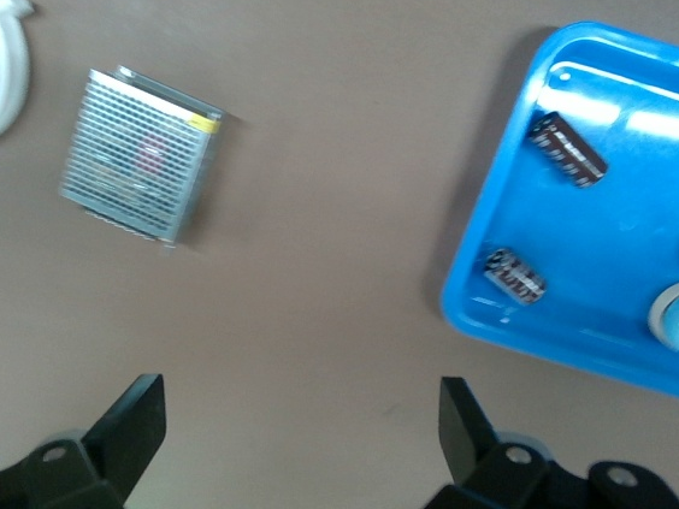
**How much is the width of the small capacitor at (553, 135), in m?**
0.026

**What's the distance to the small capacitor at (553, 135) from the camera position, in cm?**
35.6

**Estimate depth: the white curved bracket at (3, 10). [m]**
0.368

